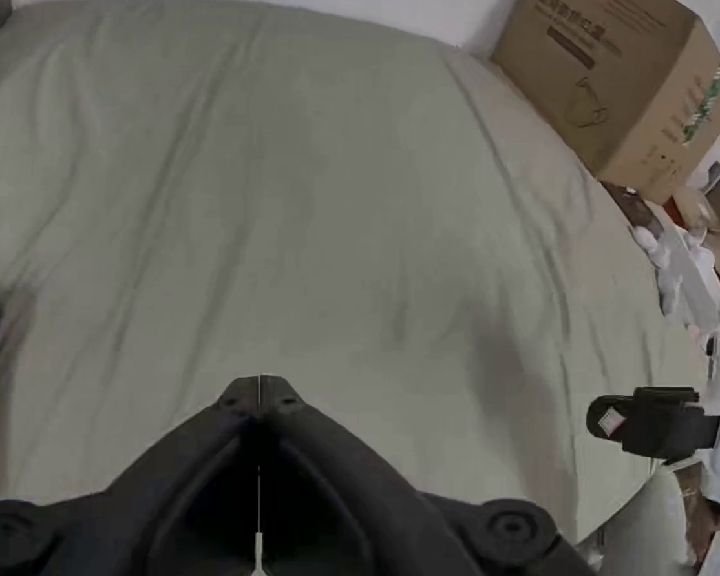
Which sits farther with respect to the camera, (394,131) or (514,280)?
(394,131)

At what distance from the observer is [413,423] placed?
30.9 cm

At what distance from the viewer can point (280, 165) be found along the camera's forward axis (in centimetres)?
41.1

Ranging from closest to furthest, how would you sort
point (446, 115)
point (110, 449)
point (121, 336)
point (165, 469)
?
point (165, 469) < point (110, 449) < point (121, 336) < point (446, 115)

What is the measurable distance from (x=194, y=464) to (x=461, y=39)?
1291 millimetres

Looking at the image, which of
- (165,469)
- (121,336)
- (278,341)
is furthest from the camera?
(278,341)

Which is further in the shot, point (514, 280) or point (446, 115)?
point (446, 115)

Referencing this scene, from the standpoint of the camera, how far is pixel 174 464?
0.065 m

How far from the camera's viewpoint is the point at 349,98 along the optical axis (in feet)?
1.822

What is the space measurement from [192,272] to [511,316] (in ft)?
1.142

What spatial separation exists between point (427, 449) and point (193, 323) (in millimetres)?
224

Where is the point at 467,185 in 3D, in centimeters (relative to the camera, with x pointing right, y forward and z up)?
(16.6, 52.9, 14.6)

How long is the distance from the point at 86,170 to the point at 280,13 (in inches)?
27.87

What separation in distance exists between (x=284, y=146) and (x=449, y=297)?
27.0 centimetres

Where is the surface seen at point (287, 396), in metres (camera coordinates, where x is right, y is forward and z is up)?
(-0.018, 0.096, -0.030)

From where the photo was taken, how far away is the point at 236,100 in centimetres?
45.5

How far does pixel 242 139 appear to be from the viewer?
0.413 metres

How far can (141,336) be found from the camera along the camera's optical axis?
0.832 ft

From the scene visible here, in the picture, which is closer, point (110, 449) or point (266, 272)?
point (110, 449)

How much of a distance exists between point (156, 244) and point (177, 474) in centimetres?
29.0

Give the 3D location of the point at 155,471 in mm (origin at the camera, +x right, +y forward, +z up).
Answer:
(-38, 61, -39)

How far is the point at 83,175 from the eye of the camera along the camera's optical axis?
29.9cm

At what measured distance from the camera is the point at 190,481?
64 millimetres
